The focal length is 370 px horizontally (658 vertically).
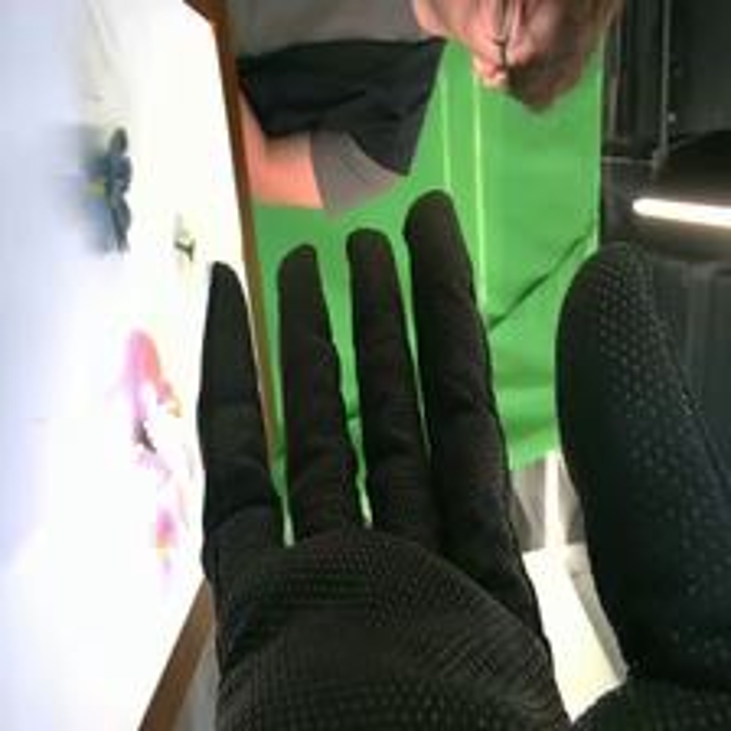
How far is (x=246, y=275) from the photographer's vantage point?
0.478 metres

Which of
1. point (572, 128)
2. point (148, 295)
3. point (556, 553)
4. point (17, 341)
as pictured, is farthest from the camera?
point (556, 553)

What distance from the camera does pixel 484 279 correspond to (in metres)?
1.464

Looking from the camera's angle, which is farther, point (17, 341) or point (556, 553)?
point (556, 553)

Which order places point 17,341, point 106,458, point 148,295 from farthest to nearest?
point 148,295, point 106,458, point 17,341

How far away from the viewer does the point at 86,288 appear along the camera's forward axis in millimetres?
229

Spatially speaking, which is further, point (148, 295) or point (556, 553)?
point (556, 553)

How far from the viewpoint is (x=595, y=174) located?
140.2 centimetres

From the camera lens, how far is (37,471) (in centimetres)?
19.1

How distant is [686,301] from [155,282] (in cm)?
270.6

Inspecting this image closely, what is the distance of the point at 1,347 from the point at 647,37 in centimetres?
301.0

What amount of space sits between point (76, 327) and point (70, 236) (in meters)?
0.031

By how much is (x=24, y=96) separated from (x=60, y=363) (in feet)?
0.269

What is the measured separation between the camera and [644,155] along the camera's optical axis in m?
2.370

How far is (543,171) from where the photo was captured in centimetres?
139.5

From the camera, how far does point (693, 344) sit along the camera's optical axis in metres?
2.091

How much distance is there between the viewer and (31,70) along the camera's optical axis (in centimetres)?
20.1

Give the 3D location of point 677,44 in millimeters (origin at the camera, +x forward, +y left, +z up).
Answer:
(2075, -1747, 1019)

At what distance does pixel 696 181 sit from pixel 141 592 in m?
2.789

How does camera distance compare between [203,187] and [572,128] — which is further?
[572,128]

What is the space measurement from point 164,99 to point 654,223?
108.83 inches

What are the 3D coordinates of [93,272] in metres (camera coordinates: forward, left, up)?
(0.234, 0.177, 0.033)

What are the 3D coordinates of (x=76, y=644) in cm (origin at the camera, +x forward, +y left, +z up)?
(20.6, 16.5, -8.9)
